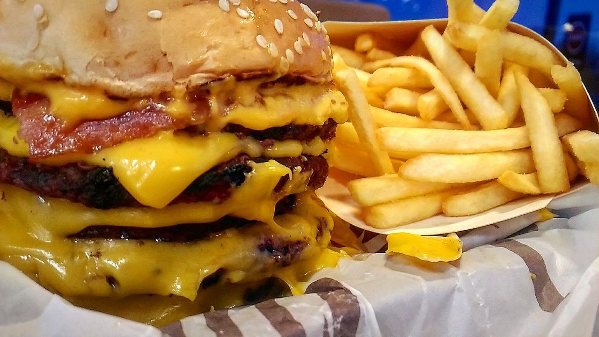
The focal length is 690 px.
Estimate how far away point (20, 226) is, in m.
0.219
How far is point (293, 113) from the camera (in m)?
0.231
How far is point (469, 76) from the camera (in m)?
0.280
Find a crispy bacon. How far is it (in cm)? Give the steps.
Location: (91, 132)
Edges: (21, 128), (206, 115)
Size in pixels = sqrt((206 - 21)^2 + (128 - 115)^2) = 185 px
True size: about 5.5 cm
Distance = focal length * true size / size in pixels = 690 * 5.5 / 185 = 20.5 cm
